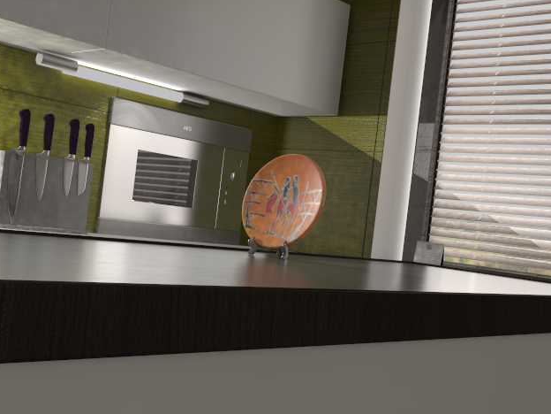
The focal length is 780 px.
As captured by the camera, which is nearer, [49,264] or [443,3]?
[49,264]

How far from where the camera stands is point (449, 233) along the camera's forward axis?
2.89 meters

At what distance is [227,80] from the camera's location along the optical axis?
2.62 m

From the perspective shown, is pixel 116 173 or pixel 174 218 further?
pixel 174 218

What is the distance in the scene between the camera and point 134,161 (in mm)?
2766

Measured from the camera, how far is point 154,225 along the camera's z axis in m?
2.84

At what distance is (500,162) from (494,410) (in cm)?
186

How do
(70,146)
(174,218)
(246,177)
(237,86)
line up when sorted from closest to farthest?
(70,146)
(237,86)
(174,218)
(246,177)

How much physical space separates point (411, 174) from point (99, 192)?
46.5 inches

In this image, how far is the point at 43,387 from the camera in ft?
1.79

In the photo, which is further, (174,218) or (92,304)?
(174,218)

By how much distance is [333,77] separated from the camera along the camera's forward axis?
3.00 metres

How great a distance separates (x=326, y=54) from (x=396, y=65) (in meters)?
0.27

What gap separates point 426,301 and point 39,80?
6.34 ft

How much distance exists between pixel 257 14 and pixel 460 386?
1.97m

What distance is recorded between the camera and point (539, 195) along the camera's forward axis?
264cm

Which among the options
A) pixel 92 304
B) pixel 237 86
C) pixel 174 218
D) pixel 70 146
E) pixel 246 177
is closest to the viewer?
pixel 92 304

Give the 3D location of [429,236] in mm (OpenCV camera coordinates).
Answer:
(585, 112, 2949)

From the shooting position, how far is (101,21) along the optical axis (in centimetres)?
227

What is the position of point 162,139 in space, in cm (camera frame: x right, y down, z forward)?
(-41, -24, 285)

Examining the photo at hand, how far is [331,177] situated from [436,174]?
404mm

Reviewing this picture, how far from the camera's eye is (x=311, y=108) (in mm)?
2931

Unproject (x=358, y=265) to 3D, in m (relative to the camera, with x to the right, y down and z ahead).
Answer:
(0.16, 0.11, 1.49)
